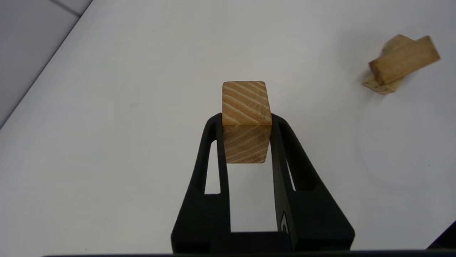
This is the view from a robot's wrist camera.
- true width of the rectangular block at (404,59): 29 mm
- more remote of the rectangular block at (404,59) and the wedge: the rectangular block
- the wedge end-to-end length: 48 mm
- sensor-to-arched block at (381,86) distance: 268 mm
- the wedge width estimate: 25 mm
